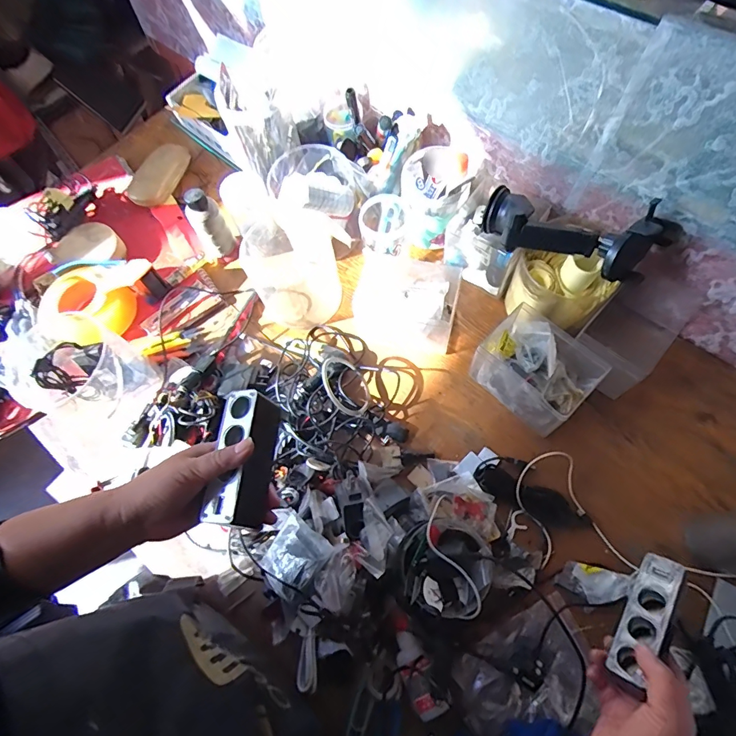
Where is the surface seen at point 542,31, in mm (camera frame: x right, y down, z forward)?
(184, -353, 453)

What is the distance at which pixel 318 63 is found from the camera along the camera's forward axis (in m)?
0.83

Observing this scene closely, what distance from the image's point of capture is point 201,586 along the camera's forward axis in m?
0.52

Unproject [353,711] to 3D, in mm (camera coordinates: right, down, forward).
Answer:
(-16, 367, 460)

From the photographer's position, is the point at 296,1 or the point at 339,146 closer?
the point at 339,146

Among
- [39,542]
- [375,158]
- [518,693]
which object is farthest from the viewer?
[375,158]

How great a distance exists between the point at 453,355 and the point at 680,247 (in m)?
0.30

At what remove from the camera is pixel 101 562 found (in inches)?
13.51

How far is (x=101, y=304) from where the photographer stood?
0.65 meters

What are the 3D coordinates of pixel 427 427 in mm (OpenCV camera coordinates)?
(82, 82, 600)

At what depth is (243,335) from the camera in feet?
2.15

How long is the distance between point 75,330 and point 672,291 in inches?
32.92

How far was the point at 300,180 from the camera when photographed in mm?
613

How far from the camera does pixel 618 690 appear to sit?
1.293ft

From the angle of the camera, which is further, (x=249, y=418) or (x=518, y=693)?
(x=518, y=693)

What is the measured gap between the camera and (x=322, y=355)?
64.9 centimetres

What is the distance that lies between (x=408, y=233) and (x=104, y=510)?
0.53 m

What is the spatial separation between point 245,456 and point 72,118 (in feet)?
5.86

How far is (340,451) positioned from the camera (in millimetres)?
568

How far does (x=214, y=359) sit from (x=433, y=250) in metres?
0.38

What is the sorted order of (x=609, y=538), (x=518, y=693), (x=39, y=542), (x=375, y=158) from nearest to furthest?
(x=39, y=542) < (x=518, y=693) < (x=609, y=538) < (x=375, y=158)

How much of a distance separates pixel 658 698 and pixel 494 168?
2.006 ft

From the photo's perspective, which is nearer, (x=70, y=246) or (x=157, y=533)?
(x=157, y=533)
